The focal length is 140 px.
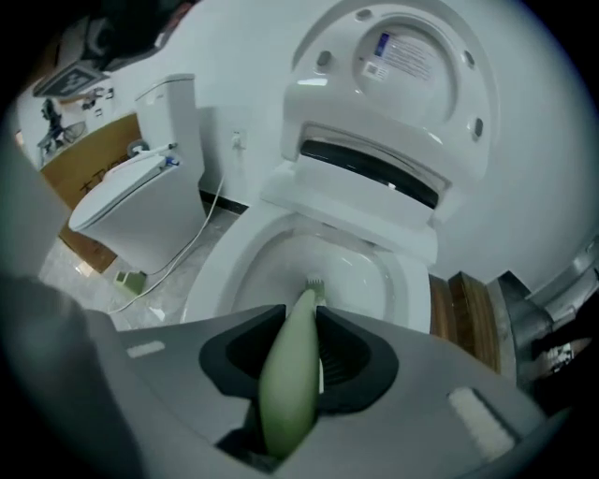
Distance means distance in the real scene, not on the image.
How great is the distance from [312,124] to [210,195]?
2.630 ft

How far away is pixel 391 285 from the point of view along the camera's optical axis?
0.801ft

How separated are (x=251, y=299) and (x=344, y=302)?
22.7 cm

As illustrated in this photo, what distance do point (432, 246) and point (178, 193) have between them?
819 millimetres

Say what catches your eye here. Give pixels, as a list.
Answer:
- pale green toilet brush handle [289,384]

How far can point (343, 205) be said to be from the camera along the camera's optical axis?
0.262 metres

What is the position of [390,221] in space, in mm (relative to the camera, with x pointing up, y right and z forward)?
(31, 174, 249)

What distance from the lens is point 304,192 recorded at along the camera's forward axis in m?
0.271

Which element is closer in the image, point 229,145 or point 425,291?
point 425,291

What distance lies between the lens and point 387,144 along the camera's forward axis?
18.8cm

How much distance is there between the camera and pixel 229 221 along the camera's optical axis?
0.751 m

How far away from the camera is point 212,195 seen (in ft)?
2.496

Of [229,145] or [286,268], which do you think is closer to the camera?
[286,268]

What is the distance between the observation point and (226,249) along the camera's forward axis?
0.199 meters

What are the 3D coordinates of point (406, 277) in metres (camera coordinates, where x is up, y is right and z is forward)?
(-0.074, 0.193, 0.220)

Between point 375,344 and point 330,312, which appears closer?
point 375,344

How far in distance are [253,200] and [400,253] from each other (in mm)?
660

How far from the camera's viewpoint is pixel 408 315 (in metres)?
0.174
